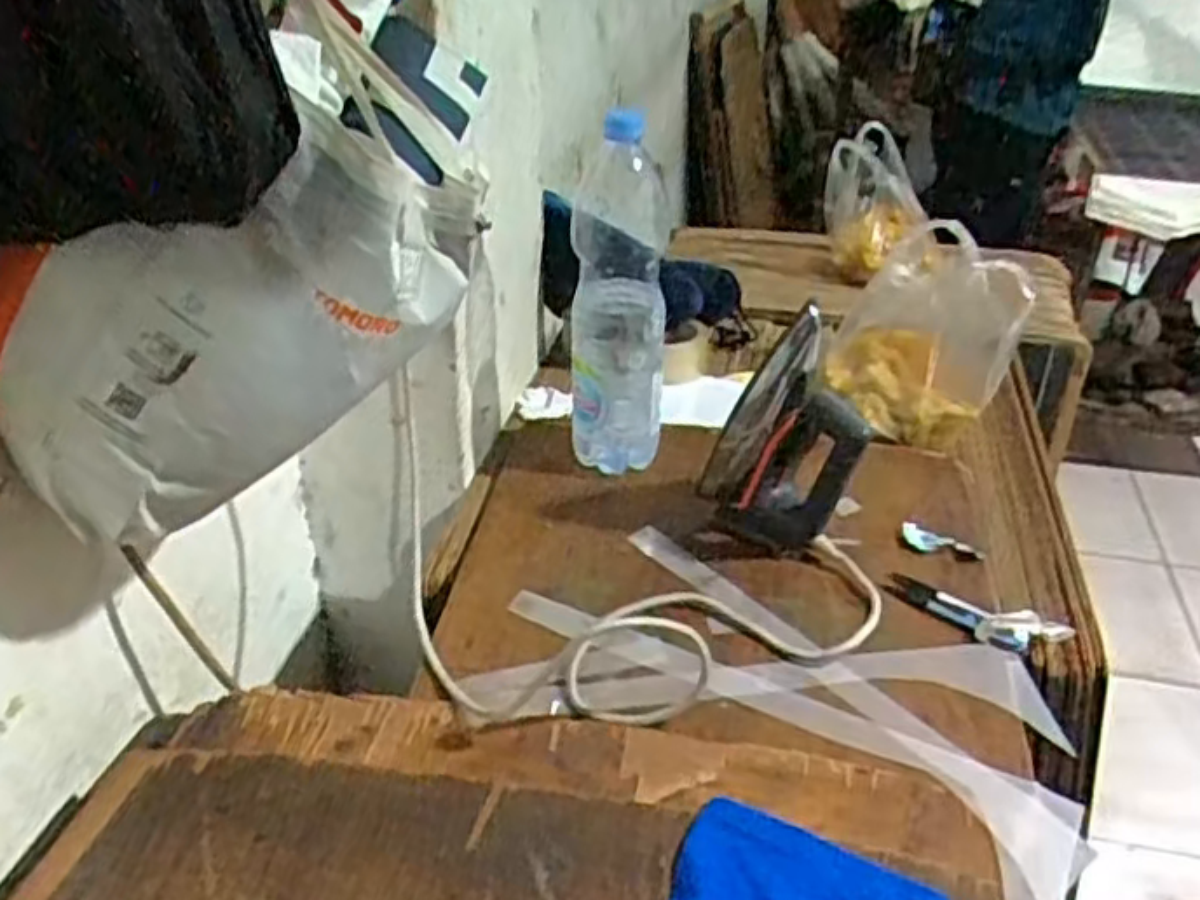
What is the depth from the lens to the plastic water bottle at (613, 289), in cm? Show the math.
Edges: (621, 106), (621, 474)
Actual size across the view ≈ 33.9 cm
Size in pixels = 474 − 106 = 368 px
Focal length ≈ 1040 px
Distance from the camera = focal length × actual size ÷ size in pixels = 1040 × 33.9 ÷ 368 = 95.8 cm
